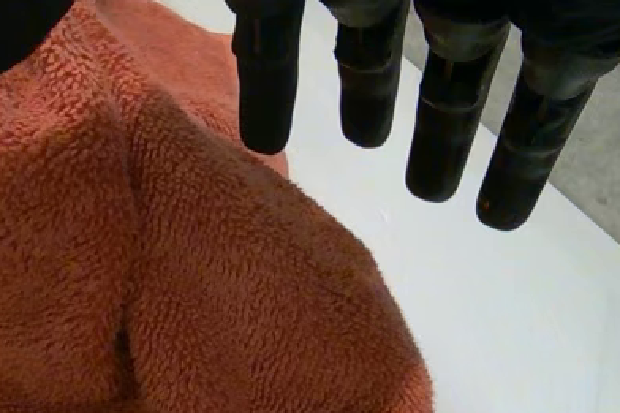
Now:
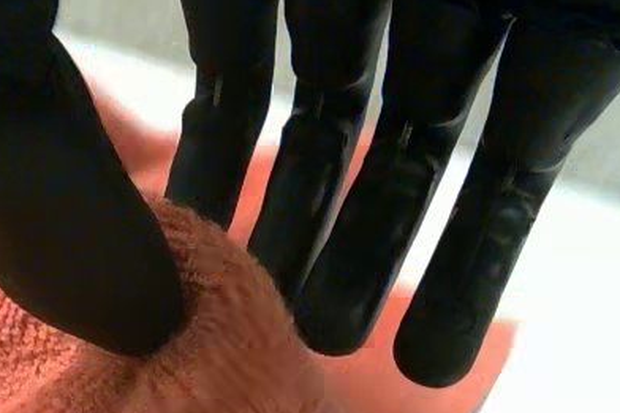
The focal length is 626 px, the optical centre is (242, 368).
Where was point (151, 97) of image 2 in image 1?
out of view
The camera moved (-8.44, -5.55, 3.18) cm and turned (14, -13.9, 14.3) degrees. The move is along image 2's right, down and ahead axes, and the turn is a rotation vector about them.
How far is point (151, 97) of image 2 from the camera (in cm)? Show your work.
Match in image 1: out of view, so can't triangulate
Depth ≈ 72.1 cm
